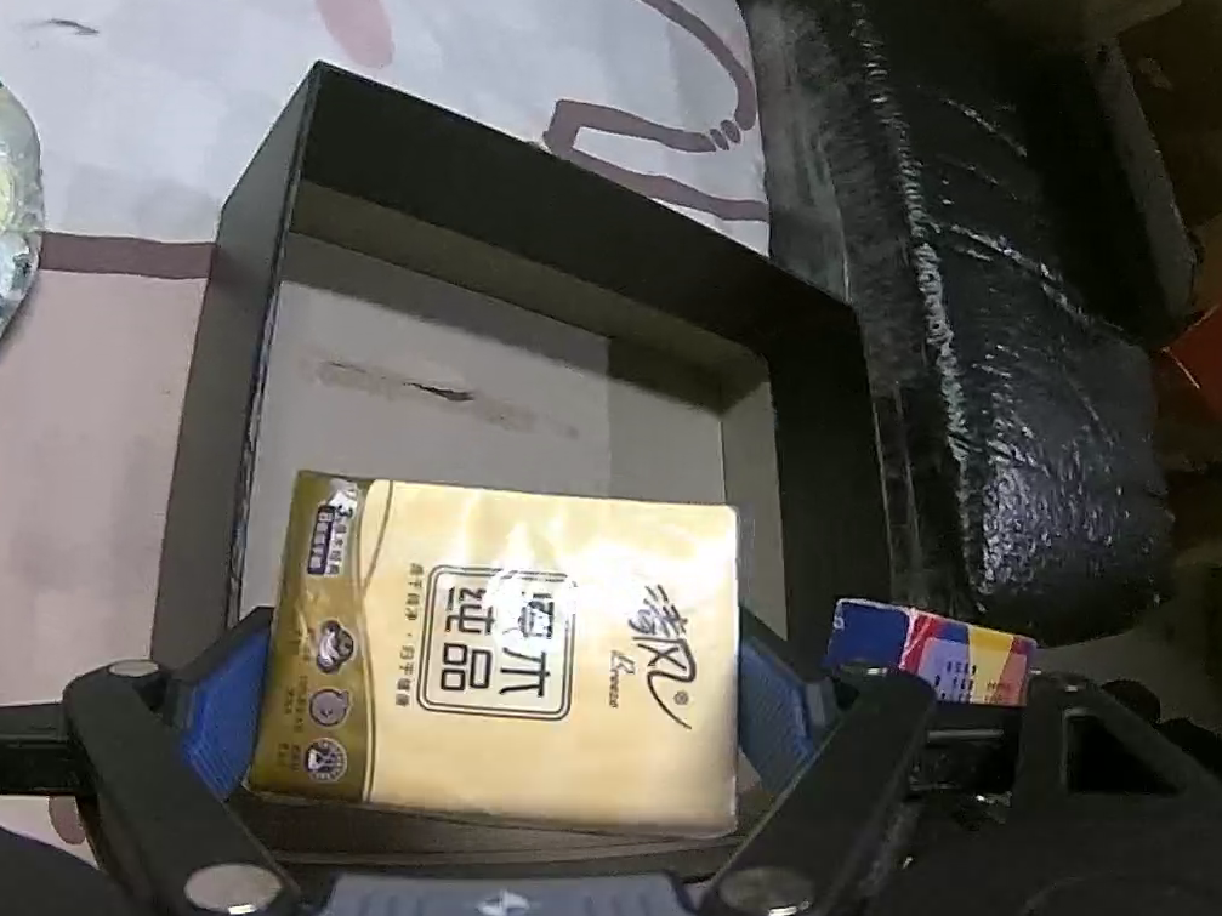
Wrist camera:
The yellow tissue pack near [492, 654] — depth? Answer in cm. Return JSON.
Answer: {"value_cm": 12.8}
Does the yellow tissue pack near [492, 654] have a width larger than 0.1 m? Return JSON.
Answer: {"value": false}
